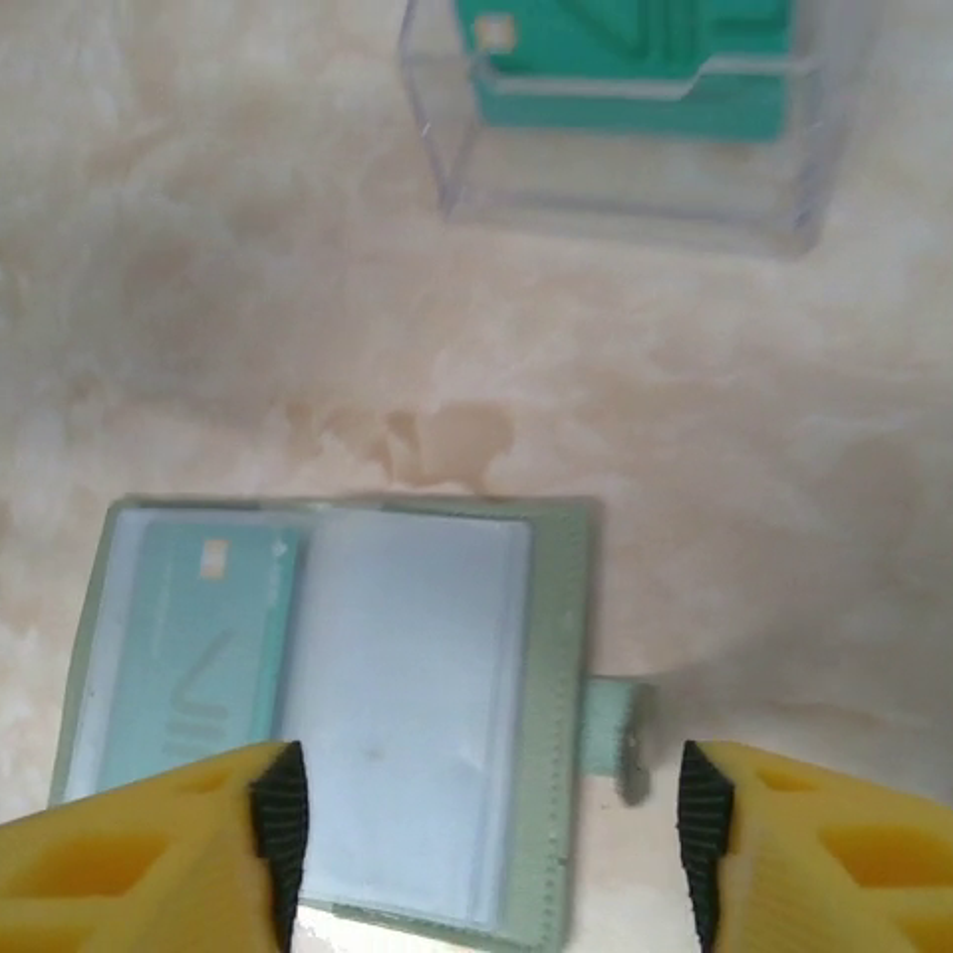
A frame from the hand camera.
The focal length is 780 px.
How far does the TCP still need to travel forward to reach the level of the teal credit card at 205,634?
0.110 meters.
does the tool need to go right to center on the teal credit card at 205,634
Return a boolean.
False
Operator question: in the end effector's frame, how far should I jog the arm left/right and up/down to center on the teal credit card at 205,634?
0.080 meters to the left and 0.060 meters down.
